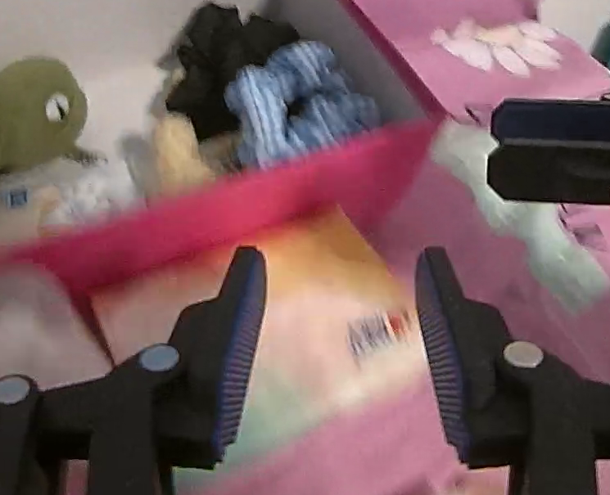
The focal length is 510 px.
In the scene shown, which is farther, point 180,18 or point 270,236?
point 180,18

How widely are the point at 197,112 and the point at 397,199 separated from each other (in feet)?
0.41

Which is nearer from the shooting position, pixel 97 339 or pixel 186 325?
pixel 186 325

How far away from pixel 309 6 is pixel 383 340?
8.37 inches

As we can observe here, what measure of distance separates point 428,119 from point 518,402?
0.17 meters

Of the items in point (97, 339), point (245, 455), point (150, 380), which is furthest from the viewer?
point (97, 339)

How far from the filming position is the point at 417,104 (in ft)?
0.77

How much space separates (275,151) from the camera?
0.22 m

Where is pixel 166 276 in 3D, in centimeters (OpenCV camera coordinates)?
(-5.6, 1.3, 20.2)

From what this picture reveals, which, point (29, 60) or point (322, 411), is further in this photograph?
point (29, 60)

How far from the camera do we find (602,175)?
122 millimetres

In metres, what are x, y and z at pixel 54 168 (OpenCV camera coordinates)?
(-0.145, -0.039, 0.262)

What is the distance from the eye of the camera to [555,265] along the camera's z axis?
0.30 m

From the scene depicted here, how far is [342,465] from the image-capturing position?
0.22 meters

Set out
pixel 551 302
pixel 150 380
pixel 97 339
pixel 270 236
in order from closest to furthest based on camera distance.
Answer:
pixel 150 380 → pixel 97 339 → pixel 270 236 → pixel 551 302

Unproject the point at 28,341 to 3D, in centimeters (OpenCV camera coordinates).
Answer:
(-7.5, 2.9, 12.2)

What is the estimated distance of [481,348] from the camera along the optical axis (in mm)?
81

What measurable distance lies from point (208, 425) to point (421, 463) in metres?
0.18

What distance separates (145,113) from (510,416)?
29.3cm

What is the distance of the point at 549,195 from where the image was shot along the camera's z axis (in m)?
0.14

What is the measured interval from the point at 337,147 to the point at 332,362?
85 mm

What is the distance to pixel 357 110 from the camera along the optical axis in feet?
0.81

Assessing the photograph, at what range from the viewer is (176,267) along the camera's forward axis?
206mm
